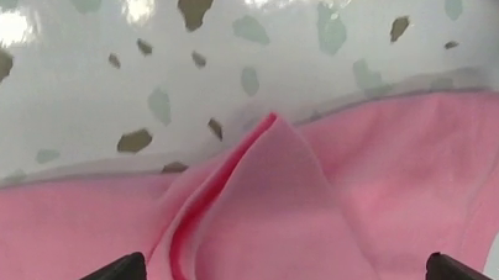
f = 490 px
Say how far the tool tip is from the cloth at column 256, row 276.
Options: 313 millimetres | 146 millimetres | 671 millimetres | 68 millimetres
68 millimetres
